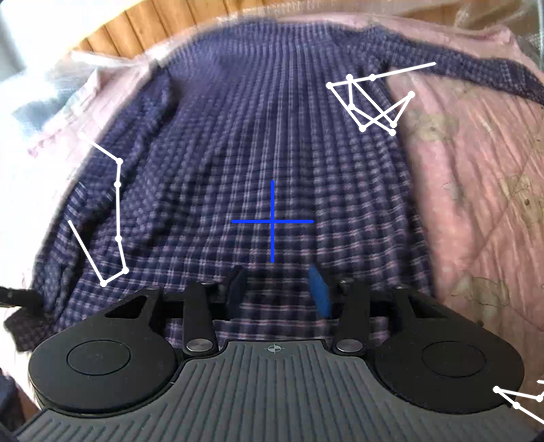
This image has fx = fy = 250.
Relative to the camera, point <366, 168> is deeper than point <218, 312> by 0.080 m.
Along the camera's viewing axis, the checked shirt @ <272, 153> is 0.192 m out.
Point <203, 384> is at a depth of 0.048 m.
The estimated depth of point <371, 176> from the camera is 0.163 m.
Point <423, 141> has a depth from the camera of 0.171 m.
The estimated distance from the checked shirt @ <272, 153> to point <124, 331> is 0.166 m.
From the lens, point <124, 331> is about 0.061 m away.
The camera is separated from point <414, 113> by 0.197 m.
